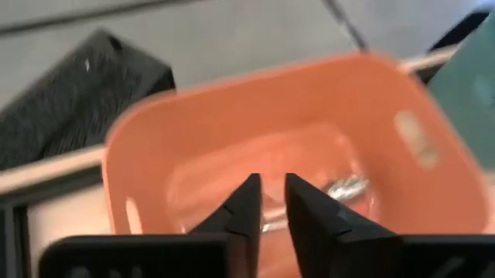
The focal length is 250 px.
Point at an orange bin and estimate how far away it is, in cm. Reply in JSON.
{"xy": [329, 119], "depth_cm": 32.1}
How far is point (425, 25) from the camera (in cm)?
162.9
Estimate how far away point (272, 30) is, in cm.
146.5
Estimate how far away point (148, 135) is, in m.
0.209
